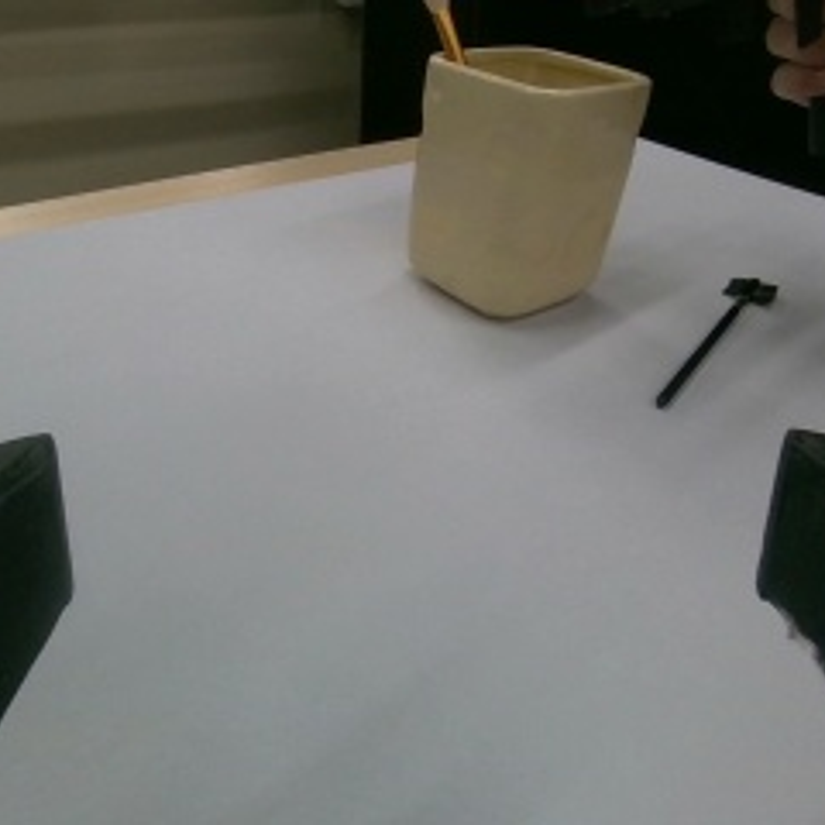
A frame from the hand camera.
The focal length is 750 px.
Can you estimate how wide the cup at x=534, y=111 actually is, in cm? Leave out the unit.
9.9
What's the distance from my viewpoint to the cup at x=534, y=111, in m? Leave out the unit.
0.308
